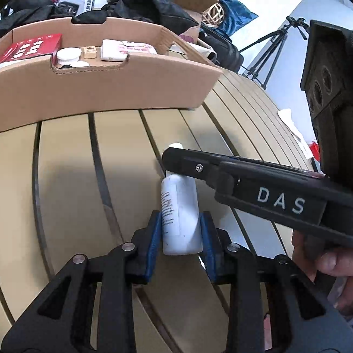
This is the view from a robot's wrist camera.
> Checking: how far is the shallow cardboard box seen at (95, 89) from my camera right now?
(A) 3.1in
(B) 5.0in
B
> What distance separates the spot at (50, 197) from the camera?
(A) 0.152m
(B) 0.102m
B
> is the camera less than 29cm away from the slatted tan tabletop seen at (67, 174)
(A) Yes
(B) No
A
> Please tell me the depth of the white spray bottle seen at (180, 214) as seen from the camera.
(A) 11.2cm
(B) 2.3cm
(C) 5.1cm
A
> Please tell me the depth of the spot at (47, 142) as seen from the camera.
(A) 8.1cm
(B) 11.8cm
B
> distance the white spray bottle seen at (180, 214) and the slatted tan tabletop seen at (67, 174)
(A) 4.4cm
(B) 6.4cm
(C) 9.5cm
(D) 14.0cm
C
